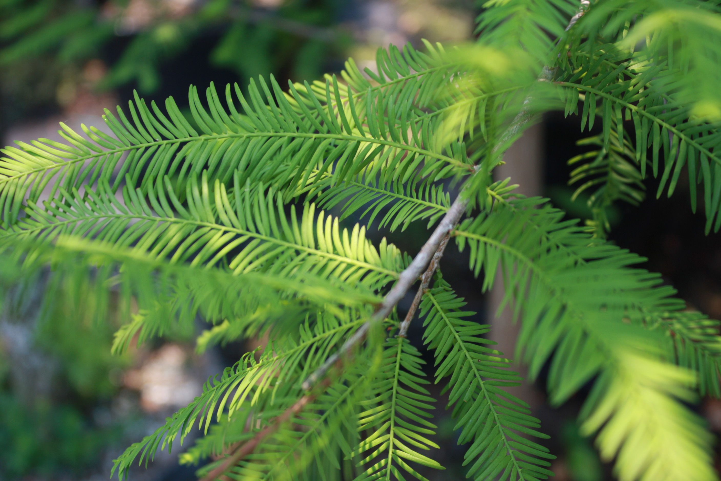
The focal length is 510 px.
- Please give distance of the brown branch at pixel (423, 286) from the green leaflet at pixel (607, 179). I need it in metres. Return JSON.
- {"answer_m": 0.107}
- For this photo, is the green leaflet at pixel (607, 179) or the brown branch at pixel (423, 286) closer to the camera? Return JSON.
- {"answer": "brown branch"}
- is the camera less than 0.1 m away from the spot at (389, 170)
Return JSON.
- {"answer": false}
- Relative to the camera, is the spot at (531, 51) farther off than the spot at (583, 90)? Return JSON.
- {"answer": false}
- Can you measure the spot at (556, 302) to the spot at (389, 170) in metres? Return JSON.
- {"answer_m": 0.064}
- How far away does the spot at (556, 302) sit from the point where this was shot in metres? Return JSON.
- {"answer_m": 0.107}
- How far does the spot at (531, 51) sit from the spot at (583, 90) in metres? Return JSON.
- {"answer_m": 0.038}
